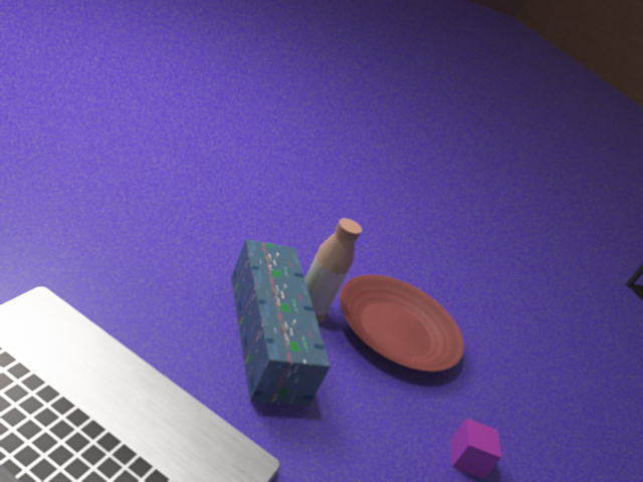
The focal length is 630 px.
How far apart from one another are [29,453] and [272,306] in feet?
0.954

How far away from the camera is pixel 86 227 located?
0.828m

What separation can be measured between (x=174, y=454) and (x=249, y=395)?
12.4 cm

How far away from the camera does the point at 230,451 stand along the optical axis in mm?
619

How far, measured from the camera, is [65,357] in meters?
0.635

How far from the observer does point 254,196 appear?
3.454 feet

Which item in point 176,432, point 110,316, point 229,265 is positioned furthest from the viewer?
point 229,265

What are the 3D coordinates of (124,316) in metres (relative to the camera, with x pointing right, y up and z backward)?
(-0.226, -0.087, -0.726)

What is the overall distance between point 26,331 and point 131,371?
112mm

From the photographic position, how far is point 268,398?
2.286 feet

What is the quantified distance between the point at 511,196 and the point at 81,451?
3.880 ft

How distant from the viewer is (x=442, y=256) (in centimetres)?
112.8

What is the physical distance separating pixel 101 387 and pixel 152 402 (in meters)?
0.051

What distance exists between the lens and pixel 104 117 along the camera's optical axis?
3.532 feet

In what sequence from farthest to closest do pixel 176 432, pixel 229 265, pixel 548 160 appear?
pixel 548 160 > pixel 229 265 > pixel 176 432

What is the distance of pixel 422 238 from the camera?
1.155 meters

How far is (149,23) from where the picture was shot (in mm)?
1521

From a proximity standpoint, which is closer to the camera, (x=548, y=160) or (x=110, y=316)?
(x=110, y=316)

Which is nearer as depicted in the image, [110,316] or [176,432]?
[176,432]

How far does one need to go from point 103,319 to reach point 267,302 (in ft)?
0.603

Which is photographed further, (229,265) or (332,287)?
(229,265)

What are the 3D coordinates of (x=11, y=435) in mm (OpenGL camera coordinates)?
(-268, -168, -547)

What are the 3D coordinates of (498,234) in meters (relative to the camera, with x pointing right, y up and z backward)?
(0.362, 0.013, -1.294)
